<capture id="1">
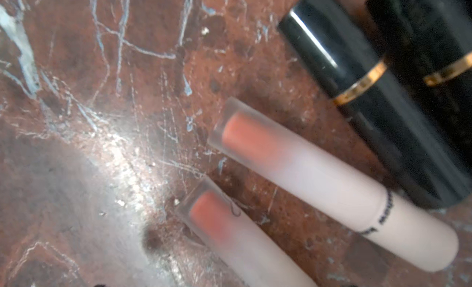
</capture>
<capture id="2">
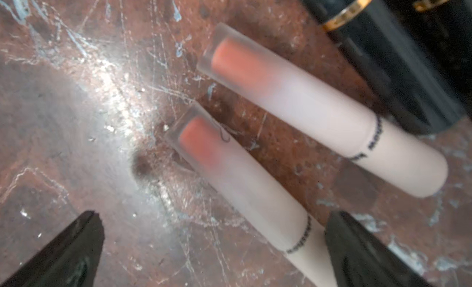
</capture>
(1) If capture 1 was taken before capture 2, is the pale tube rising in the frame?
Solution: yes
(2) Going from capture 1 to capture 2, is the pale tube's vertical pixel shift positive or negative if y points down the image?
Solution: negative
